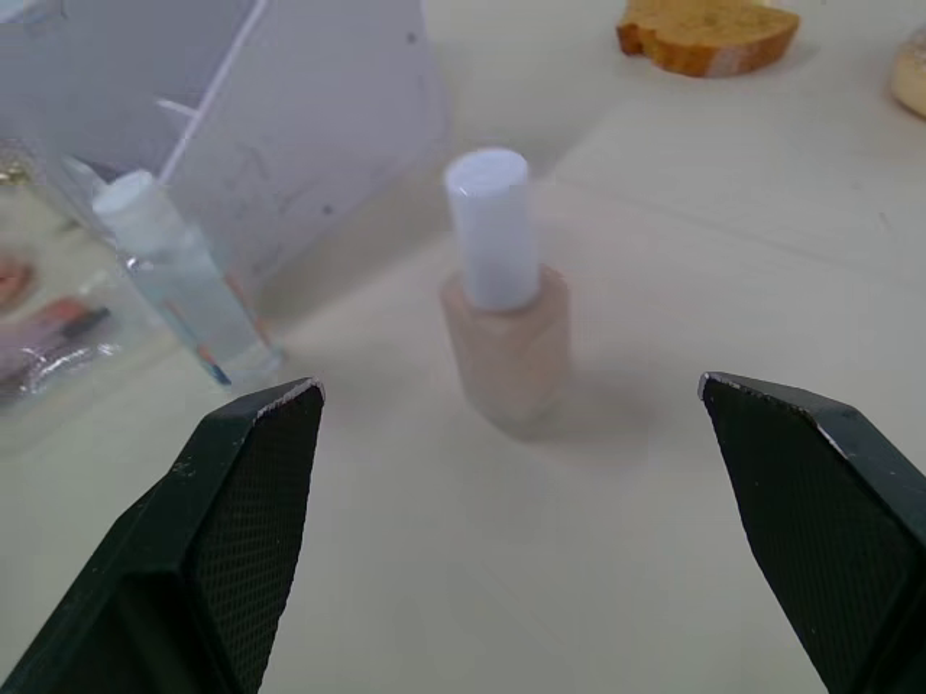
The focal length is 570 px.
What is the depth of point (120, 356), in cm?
28.2
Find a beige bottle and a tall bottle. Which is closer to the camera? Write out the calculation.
Beige bottle: at (507, 304), depth: about 17.7 cm
Tall bottle: at (171, 268), depth: about 19.8 cm
Compare the depths: 17.7 < 19.8
Closer to the camera: beige bottle
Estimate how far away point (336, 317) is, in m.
0.276
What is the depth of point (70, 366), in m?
0.284
